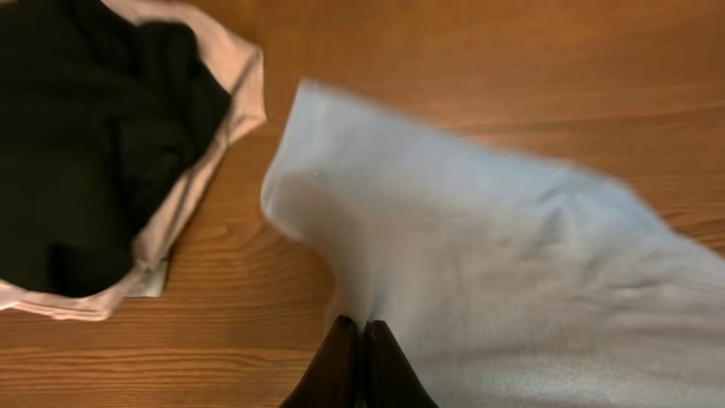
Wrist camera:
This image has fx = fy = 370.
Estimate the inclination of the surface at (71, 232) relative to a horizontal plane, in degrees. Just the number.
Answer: 4
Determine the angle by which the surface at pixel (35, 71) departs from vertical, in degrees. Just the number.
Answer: 64
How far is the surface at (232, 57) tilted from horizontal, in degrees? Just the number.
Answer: 34
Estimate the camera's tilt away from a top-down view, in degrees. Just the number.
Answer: 3
